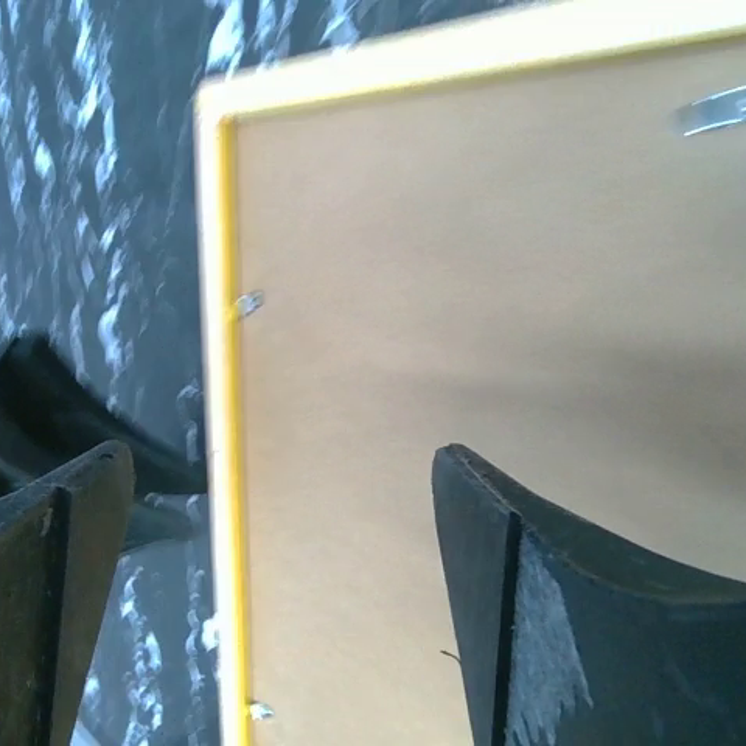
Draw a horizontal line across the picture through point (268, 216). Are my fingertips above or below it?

below

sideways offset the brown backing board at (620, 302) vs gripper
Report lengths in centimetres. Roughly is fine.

right: 10

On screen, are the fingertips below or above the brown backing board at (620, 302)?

below

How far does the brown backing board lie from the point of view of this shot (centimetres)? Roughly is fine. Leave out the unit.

19

